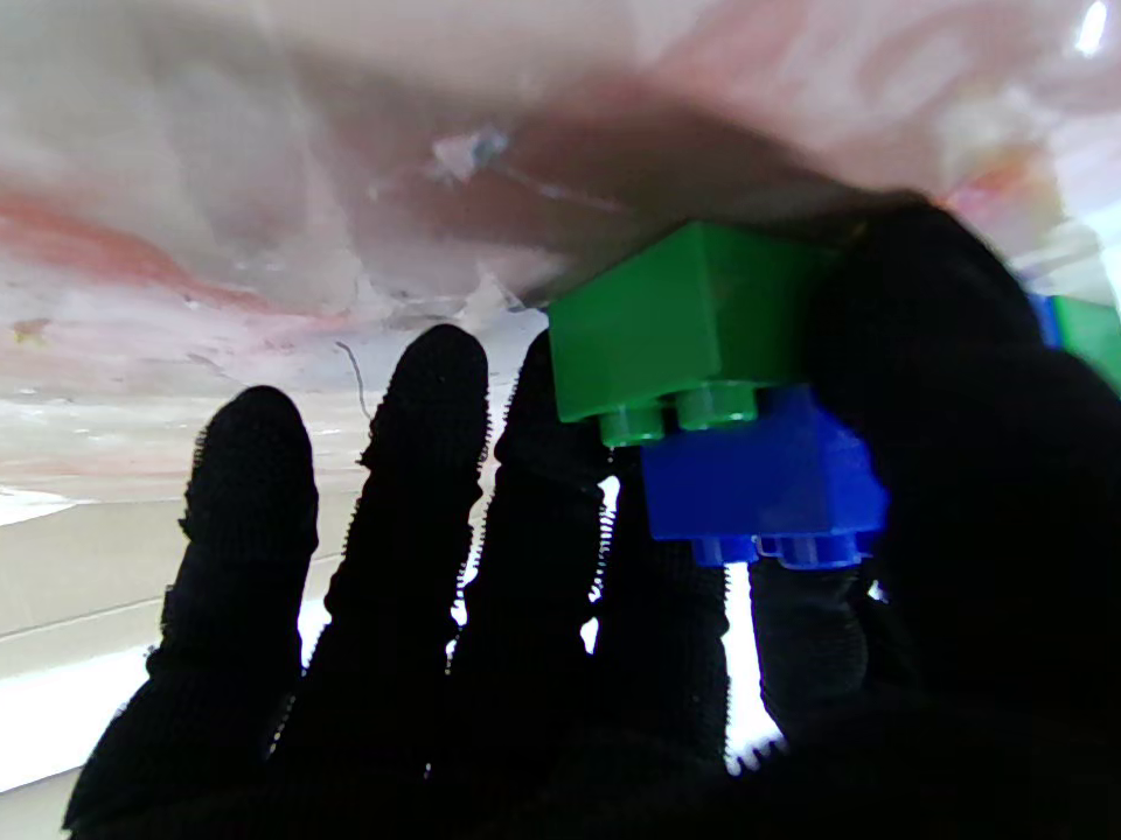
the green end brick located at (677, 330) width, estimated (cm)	2.4
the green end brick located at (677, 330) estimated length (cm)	3.4
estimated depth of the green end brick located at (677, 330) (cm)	7.7
